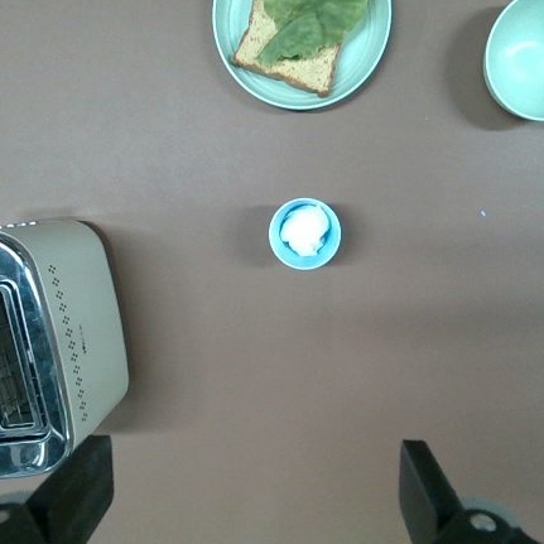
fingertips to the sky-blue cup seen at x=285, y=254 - 40.2 cm
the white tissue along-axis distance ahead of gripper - 41.2 cm
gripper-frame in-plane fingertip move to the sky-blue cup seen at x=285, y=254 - right by 0.7 cm / up by 5.9 cm
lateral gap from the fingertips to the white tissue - right by 2.9 cm
